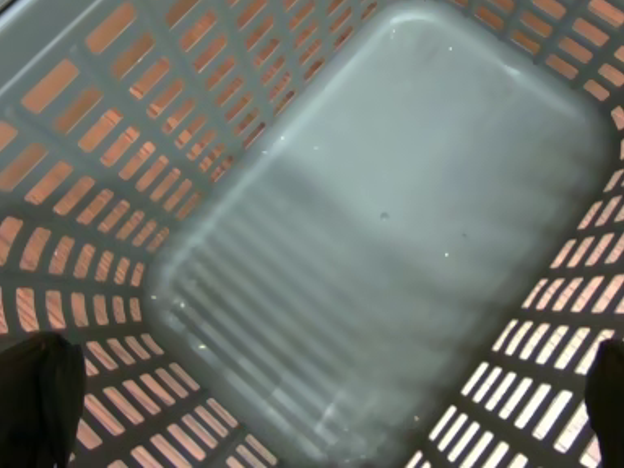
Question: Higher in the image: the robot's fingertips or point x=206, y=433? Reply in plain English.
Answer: The robot's fingertips are higher in the image.

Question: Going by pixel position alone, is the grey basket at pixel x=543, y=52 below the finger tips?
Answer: No.

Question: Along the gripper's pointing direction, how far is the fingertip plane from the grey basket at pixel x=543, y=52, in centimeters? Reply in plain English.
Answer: The approach depth from the fingertips to the grey basket at pixel x=543, y=52 is about 31.0 cm.

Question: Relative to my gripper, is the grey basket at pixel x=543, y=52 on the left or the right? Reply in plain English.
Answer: Relative to the end effector, the grey basket at pixel x=543, y=52 falls on the right.

